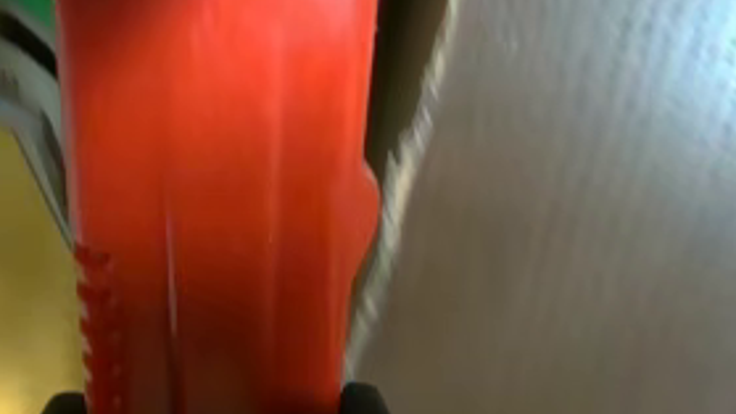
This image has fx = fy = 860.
Q1. Is the gap between the camera and the spot at <586, 141> smaller than 50 cm? True or false?
A1. True.

Q2. Guess how far the spot at <336, 185> is from the lens.
A2. The spot at <336, 185> sits 7.5 cm from the camera.

Q3. Estimate how far from the lens the spot at <109, 209> is.
A3. From the lens, the spot at <109, 209> is about 7.2 cm away.

Q4. Are the camera and the spot at <85, 114> more than 5 cm apart? True or false?
A4. True.

Q5. I'd like the distance from the camera to the spot at <104, 32>.
A5. In this image, the depth of the spot at <104, 32> is roughly 6.7 cm.

Q6. From the camera, how far is the spot at <267, 383>?
A6. The depth at the spot at <267, 383> is 8.0 cm.

